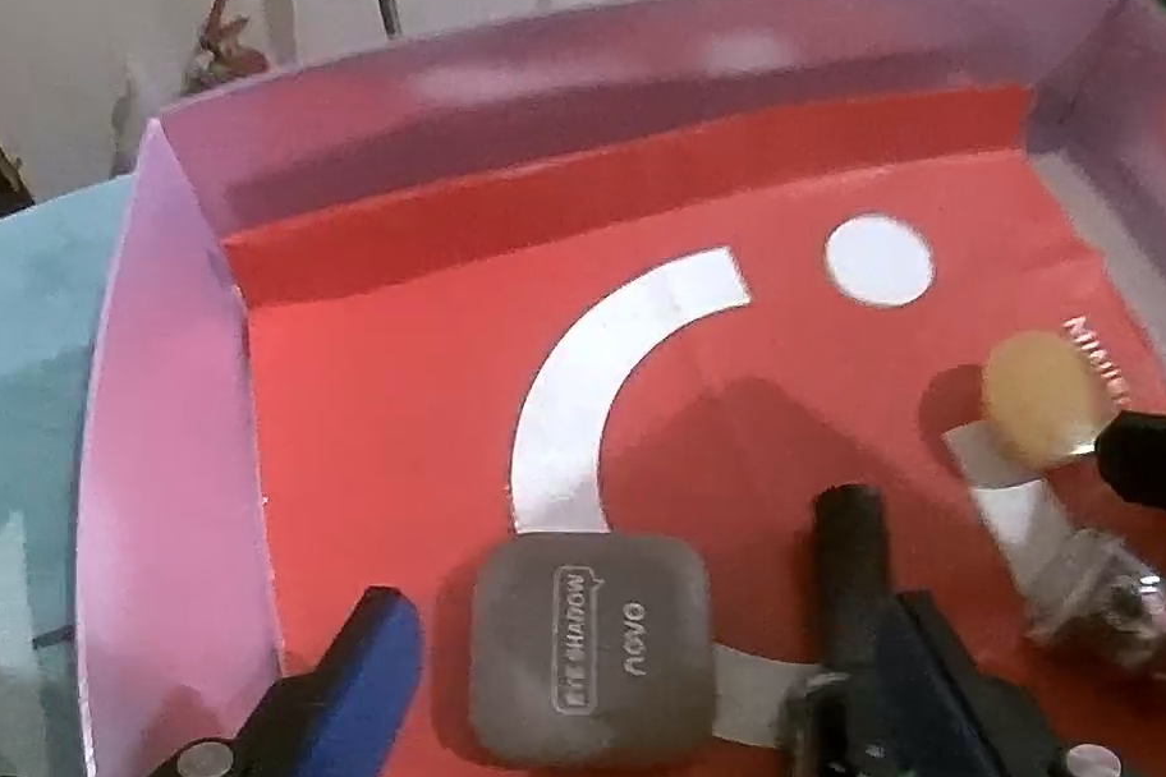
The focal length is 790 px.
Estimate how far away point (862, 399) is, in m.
0.20
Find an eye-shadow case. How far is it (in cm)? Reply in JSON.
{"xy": [591, 649], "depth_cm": 14.6}
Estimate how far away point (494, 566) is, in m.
0.16
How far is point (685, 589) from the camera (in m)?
0.15
